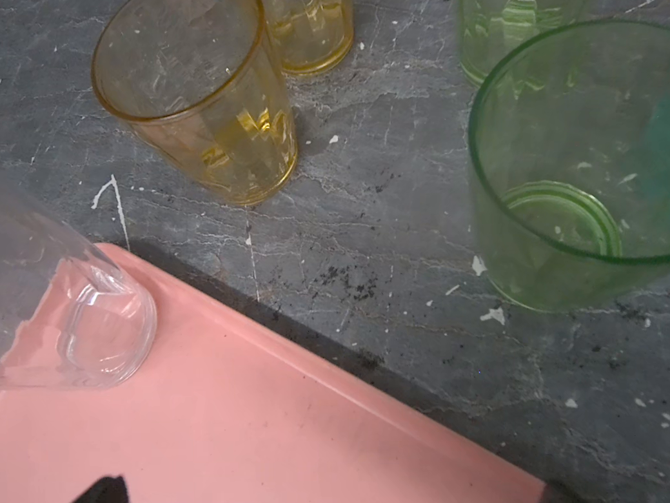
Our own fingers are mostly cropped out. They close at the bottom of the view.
Align with the tray at pixel (248, 413): left or right? Left.
By how much should the gripper move forward to bring its tips level with the tray at pixel (248, 413)? (Unit: centimeters) 9.6 centimetres.
